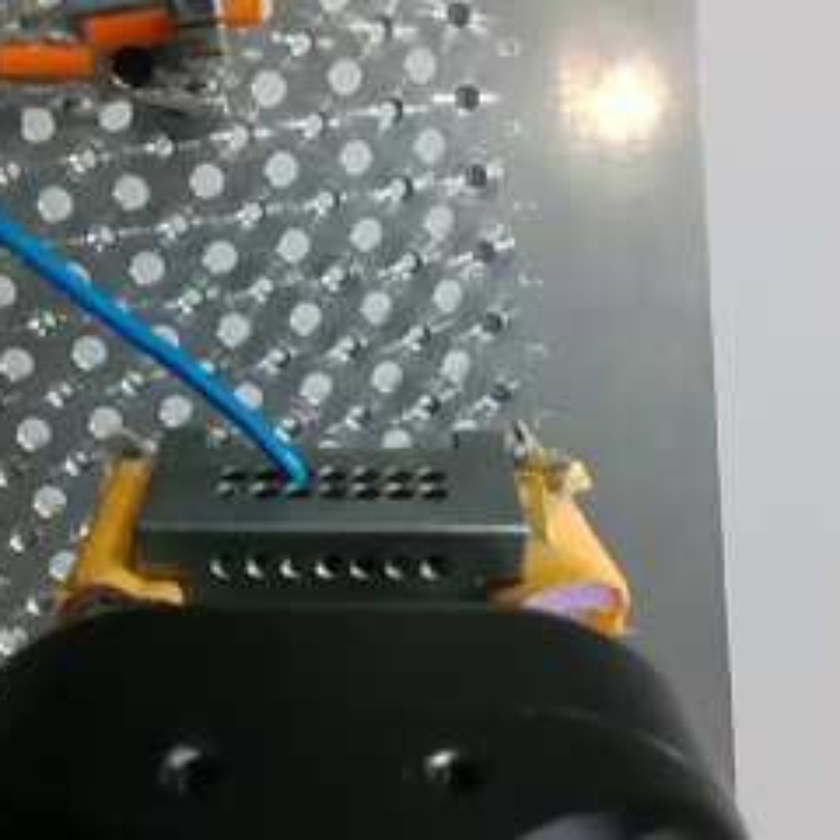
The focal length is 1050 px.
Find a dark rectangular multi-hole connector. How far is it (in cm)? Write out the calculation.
Pixel: (400, 526)
Endpoints: (141, 516), (523, 516)
Span in pixels = 523 − 141 = 382 px
Actual span ≈ 4.3 cm
Depth = focal length × actual span ÷ span in pixels = 1050 × 4.3 ÷ 382 = 11.8 cm
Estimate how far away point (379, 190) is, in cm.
30.4
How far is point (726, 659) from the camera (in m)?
0.357
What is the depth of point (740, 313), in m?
0.339
